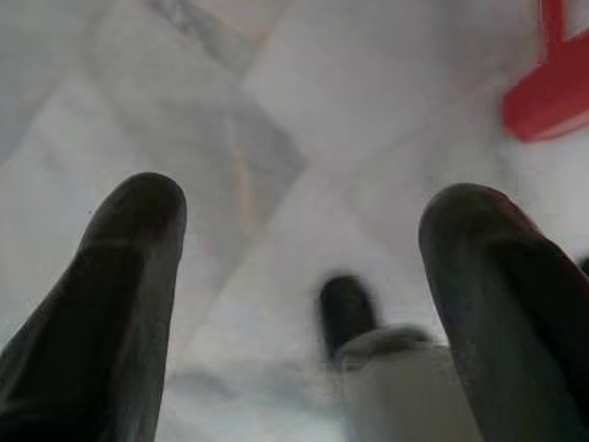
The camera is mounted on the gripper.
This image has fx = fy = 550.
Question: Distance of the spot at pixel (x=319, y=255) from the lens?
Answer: About 67.5 centimetres.

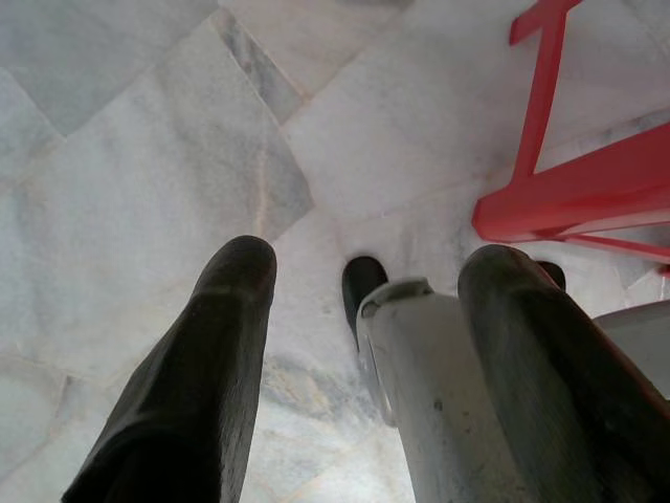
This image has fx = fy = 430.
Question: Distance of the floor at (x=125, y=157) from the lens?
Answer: About 66.6 centimetres.

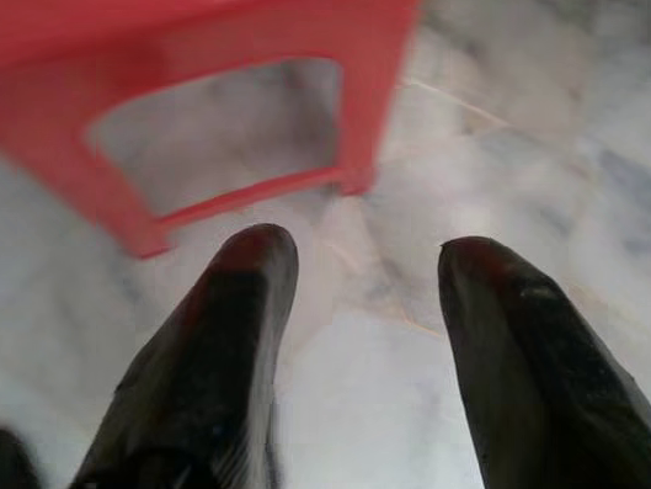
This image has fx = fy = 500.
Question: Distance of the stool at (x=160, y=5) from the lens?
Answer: About 21.3 centimetres.

